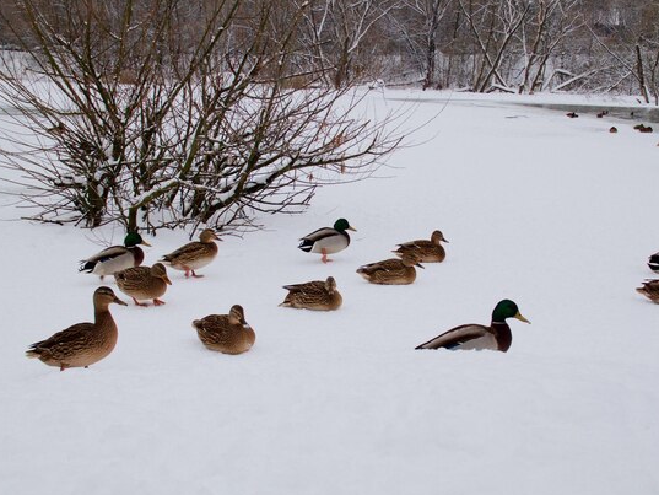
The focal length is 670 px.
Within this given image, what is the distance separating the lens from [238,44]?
9.54 metres

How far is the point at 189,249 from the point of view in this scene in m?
7.16

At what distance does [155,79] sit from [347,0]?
99.6ft

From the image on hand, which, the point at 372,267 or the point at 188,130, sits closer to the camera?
the point at 372,267

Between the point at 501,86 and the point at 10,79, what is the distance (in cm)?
3945

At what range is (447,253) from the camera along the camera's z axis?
8.54 metres

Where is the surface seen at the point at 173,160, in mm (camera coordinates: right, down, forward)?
(-2042, -1142, 8883)

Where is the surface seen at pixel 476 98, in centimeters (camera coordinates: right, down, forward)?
(831, -838, 3778)

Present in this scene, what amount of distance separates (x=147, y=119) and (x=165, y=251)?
1.85 m

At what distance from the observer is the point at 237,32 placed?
10120 mm

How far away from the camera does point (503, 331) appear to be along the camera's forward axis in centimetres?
517

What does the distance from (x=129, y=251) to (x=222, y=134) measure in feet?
10.6

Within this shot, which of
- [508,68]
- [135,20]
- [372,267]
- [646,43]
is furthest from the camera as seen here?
[508,68]

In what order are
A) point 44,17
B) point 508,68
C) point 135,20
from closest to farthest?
point 44,17, point 135,20, point 508,68

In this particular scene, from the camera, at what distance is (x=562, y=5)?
46.4 m

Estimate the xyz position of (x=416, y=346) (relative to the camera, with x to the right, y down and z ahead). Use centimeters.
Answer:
(67, 77, 518)

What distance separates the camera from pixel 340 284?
7.26m

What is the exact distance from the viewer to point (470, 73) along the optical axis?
51239 mm

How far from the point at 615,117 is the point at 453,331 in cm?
2672

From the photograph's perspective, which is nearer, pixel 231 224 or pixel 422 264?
pixel 422 264

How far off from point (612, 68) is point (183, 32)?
42.7 m

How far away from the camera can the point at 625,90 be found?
148ft

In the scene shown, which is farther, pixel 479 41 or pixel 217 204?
pixel 479 41
